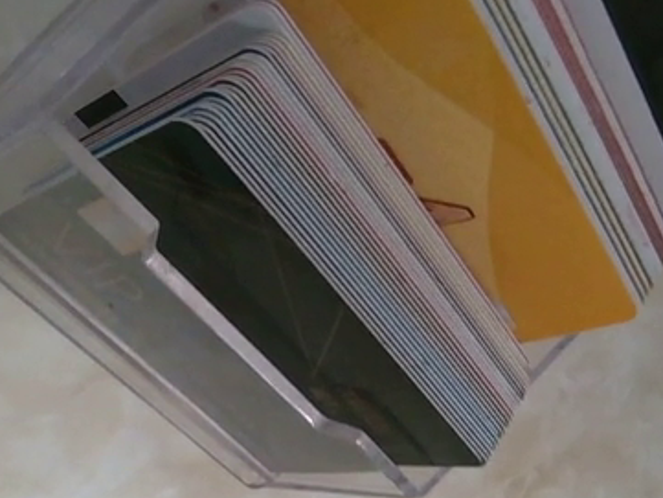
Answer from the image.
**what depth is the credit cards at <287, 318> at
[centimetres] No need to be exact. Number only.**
12

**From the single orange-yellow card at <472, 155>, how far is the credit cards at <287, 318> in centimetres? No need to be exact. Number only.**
4

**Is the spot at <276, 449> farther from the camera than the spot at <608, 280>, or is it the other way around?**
spot at <276, 449>

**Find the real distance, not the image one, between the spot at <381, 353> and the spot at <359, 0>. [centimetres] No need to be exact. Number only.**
5

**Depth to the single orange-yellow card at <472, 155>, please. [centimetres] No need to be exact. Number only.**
12

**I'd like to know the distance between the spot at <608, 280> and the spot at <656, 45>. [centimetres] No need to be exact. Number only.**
4

